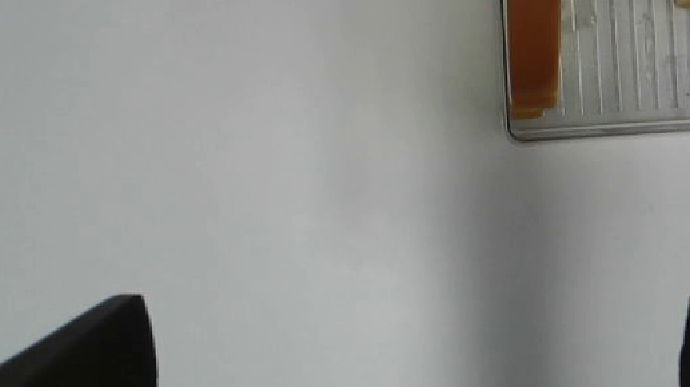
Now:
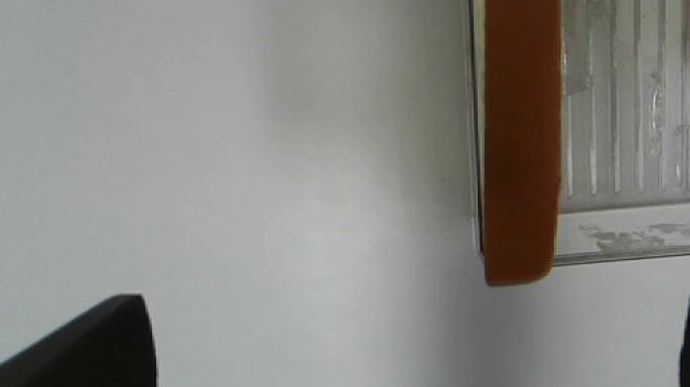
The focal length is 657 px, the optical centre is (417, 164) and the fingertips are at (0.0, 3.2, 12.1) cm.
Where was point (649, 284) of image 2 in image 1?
[649, 187]
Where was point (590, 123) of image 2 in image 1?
[595, 53]
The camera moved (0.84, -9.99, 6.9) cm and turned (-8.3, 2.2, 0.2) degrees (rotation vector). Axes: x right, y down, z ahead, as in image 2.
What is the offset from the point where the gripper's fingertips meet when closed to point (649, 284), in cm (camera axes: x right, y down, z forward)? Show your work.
Same point in image 1: (649, 187)
Lens distortion: small
Corrected for the turn = (649, 187) rotated by (8.3, -2.2, -0.2) degrees = (622, 91)
Disparity in y = 91 - 284 = -193 px
Pixels from centre = 91 - 164 = -73 px
Depth = (focal length · move down - pixels from centre · move ahead) / disparity = (657 · (-9.99) - (-73) · 6.9) / (-193) = (-6563.43 - (-503.7)) / (-193) = -6059.73 / (-193) = 31.4 cm
Right of the camera = (x - centre x) · depth / focal length = (649 - 417) · 31.4 / 657 = 11.1 cm
Down from the camera = (y - centre y) · depth / focal length = (284 - 164) · 31.4 / 657 = 5.7 cm
From the fingertips = (right, down, depth) - fingertips = (11.1, 5.7, 31.4) - (0.0, 3.2, 12.1) = (11.1, 2.5, 19.3) cm
Between the fingers? no
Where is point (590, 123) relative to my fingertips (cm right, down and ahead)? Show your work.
Same point in image 1: (595, 53)
Lens distortion: small
Corrected for the turn = (595, 53) rotated by (8.3, -2.2, -0.2) degrees = (573, -47)
Disparity in y = -47 - 123 = -170 px
Pixels from centre = -47 - 164 = -211 px
Depth = (focal length · move down - pixels from centre · move ahead) / disparity = (657 · (-9.99) - (-211) · 6.9) / (-170) = (-6563.43 - (-1455.9)) / (-170) = -5107.53 / (-170) = 30.0 cm
Right of the camera = (x - centre x) · depth / focal length = (590 - 417) · 30.0 / 657 = 7.9 cm
Down from the camera = (y - centre y) · depth / focal length = (123 - 164) · 30.0 / 657 = -1.9 cm
From the fingertips = (right, down, depth) - fingertips = (7.9, -1.9, 30.0) - (0.0, 3.2, 12.1) = (7.9, -5.1, 17.9) cm
Between the fingers? no
